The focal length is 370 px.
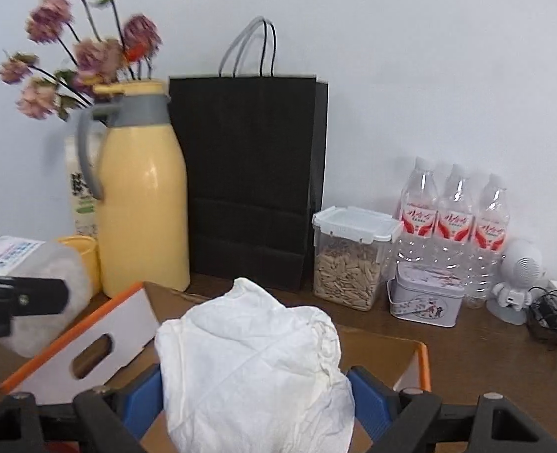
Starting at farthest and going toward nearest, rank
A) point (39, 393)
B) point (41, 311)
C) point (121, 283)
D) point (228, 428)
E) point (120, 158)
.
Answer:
point (121, 283), point (120, 158), point (39, 393), point (41, 311), point (228, 428)

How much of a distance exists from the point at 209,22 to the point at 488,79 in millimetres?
495

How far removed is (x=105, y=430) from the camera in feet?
0.205

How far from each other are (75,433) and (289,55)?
0.633m

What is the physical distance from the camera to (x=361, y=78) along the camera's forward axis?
57.2 cm

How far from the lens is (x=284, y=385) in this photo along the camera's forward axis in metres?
0.118

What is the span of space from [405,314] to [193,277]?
34.7 cm

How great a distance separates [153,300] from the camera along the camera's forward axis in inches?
16.61

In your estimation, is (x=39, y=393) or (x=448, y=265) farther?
(x=448, y=265)

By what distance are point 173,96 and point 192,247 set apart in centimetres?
25.8

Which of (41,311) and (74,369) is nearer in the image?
(41,311)

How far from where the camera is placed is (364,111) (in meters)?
0.587

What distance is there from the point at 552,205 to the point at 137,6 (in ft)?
2.869

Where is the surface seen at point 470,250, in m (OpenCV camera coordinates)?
(0.311, 0.029, 0.542)

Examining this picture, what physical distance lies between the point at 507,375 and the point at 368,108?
17.89 inches

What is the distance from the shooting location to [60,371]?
281 millimetres

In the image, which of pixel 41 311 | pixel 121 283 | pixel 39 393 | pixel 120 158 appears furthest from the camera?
pixel 121 283

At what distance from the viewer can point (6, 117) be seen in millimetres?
819

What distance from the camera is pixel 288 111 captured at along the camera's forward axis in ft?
1.669

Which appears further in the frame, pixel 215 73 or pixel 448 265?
pixel 215 73

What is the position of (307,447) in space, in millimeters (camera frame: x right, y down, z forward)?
(10, 72, 107)

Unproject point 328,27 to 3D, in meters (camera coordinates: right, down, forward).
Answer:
(0.087, -0.341, 0.562)

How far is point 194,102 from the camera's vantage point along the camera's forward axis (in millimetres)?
562
